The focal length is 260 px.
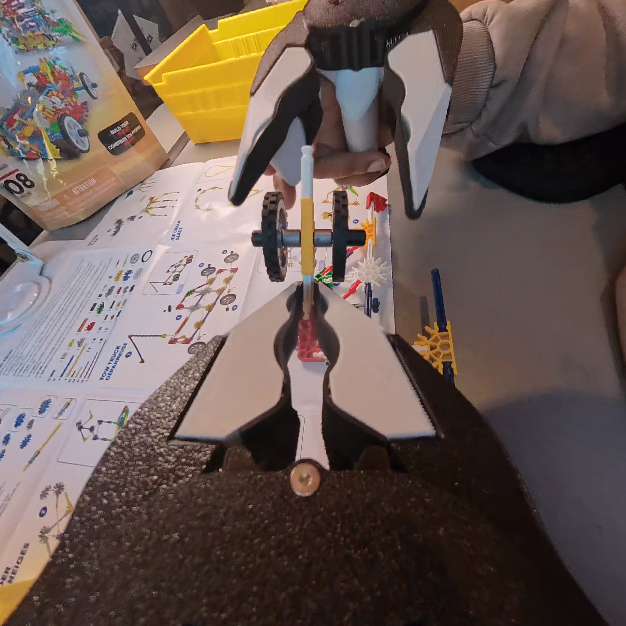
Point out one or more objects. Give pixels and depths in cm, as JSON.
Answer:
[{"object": "yellow sleeve", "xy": [307, 237], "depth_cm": 13.2}, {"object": "cardboard toy box", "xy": [67, 118], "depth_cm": 35.6}, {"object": "blue stick", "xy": [438, 301], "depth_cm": 19.1}, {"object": "thin white rod", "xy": [306, 169], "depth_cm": 11.4}, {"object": "bare bench", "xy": [525, 305], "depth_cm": 20.6}]

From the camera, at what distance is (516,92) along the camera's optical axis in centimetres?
21.9

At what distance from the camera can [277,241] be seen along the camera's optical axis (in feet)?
0.411

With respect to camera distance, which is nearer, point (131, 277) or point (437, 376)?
point (437, 376)

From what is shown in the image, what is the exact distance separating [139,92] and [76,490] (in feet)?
11.083

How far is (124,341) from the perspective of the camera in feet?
0.902

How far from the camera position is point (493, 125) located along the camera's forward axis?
0.239 meters

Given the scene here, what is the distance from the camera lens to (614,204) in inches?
9.13

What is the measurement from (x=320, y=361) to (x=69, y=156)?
46.9 cm

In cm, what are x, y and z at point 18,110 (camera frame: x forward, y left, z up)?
(33.1, 37.2, 25.6)

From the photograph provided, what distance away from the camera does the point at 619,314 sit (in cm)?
18.3

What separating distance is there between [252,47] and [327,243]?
1.937 ft

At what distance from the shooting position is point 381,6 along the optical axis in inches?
5.63

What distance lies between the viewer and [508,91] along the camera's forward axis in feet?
0.702

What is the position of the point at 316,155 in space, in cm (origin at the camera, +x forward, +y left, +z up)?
(20.4, -0.2, 12.3)

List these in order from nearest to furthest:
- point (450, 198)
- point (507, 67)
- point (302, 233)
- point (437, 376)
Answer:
point (437, 376), point (302, 233), point (507, 67), point (450, 198)

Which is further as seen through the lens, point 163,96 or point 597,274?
point 163,96

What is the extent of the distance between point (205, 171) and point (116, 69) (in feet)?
10.680
